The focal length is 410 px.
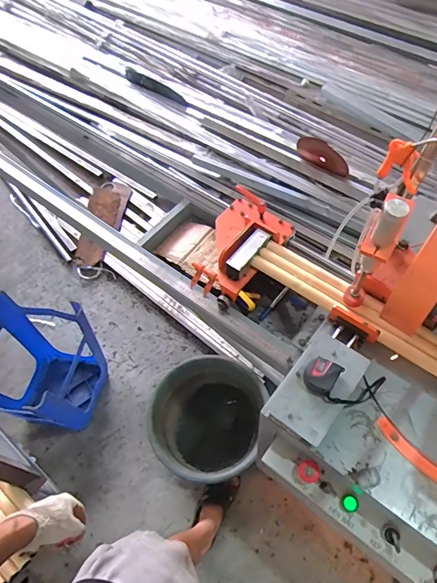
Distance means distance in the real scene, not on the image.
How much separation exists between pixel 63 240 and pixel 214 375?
1188mm

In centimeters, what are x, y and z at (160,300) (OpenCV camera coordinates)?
(-24.7, 3.8, 175.3)

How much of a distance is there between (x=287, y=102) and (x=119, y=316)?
153.1cm

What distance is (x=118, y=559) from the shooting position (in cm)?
65.2

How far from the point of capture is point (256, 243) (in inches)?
37.69

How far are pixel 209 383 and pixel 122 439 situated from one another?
14.46 inches

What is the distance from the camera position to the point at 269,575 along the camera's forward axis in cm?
121.6

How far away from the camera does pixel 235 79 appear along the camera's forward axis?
2613 millimetres

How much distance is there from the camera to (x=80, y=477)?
1457 mm

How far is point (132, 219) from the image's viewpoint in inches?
84.25

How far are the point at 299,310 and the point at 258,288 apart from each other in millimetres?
119

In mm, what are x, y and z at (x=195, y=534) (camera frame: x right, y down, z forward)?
(-66, 698, 1178)

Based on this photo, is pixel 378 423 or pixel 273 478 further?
pixel 273 478

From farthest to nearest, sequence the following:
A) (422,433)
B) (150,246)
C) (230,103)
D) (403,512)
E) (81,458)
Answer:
(230,103), (81,458), (150,246), (422,433), (403,512)

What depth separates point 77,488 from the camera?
1.453 meters

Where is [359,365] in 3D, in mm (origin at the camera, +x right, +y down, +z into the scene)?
(275, 143, 789)

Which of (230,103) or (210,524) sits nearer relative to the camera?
(210,524)

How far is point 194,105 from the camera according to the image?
2.470 meters

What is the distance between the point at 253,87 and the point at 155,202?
0.992 m

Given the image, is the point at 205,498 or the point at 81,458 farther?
the point at 81,458

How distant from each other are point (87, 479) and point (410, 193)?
4.493ft

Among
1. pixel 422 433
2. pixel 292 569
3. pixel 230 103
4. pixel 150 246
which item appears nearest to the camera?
pixel 422 433

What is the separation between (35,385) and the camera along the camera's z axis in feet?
5.461
